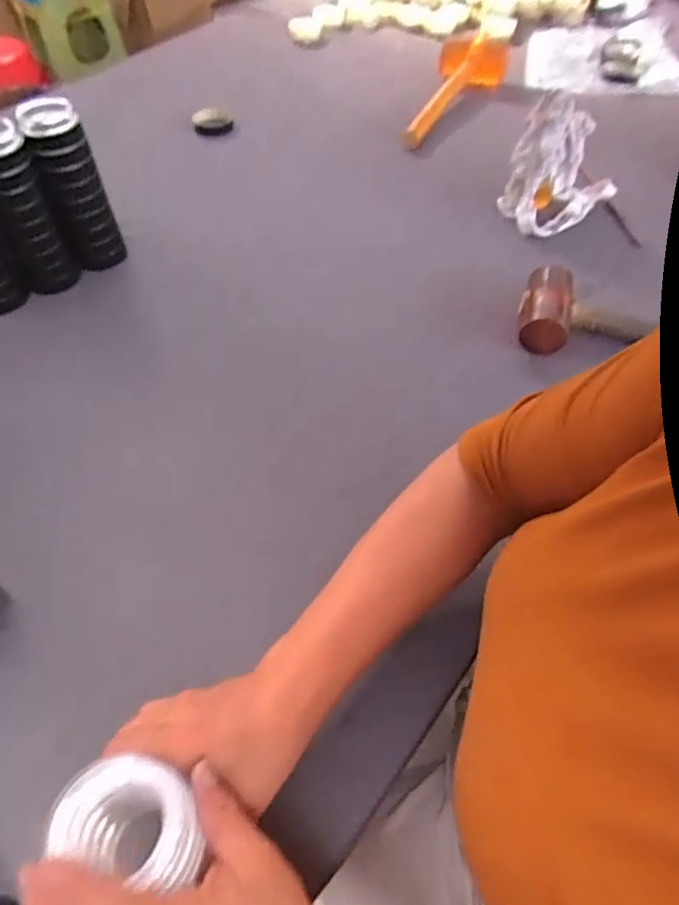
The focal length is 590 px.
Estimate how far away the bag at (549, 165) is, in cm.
79.3
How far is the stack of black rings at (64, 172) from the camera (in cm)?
71.3
